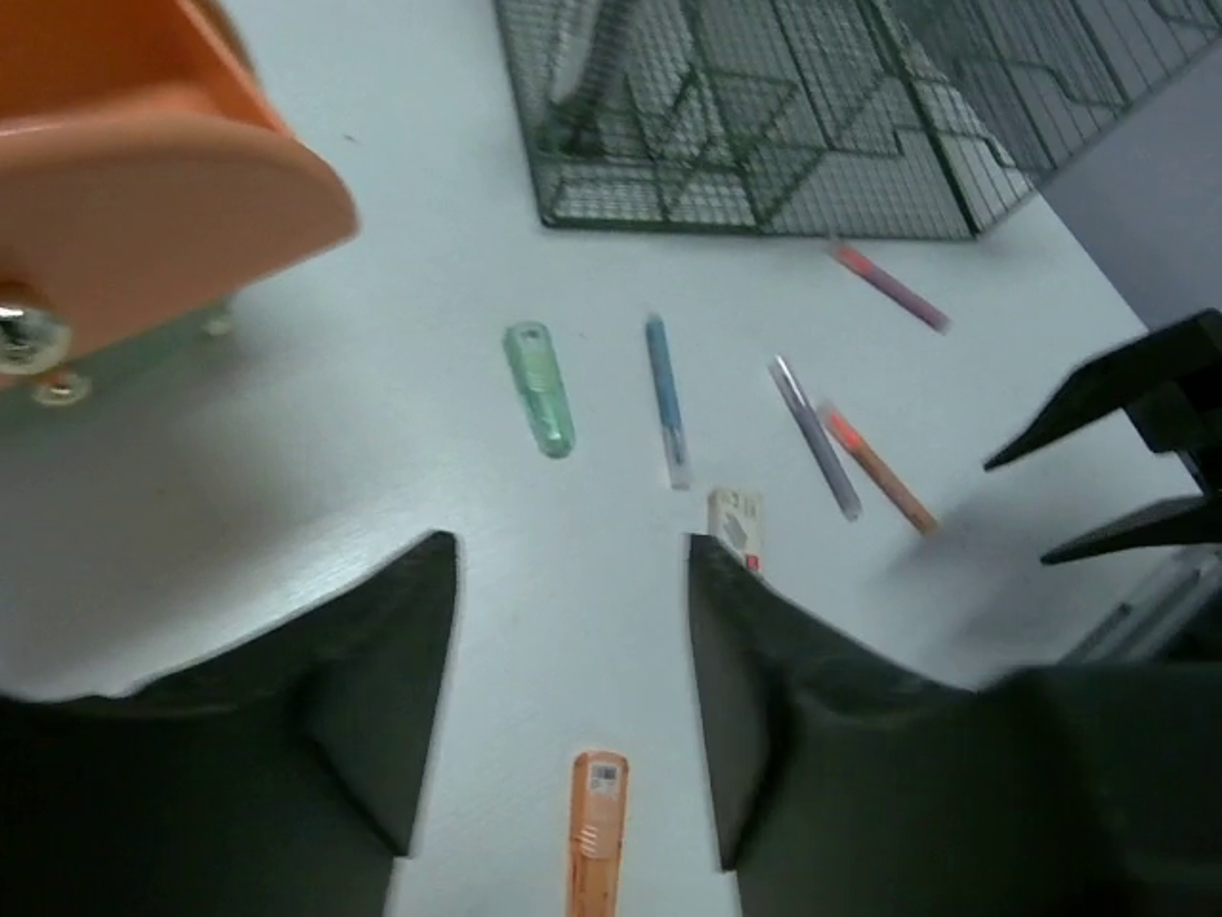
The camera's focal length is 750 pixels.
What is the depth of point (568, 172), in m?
0.531
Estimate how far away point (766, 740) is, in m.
0.071
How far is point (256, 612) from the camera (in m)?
0.365
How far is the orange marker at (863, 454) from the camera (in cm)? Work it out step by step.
Real span: about 11.3 cm
Opposite edges: (820, 405), (931, 531)
Span in pixels = sqrt((931 - 820)^2 + (531 - 405)^2) = 168 px
Depth = focal length * real span / span in pixels = 750 * 11.3 / 168 = 50.4 cm
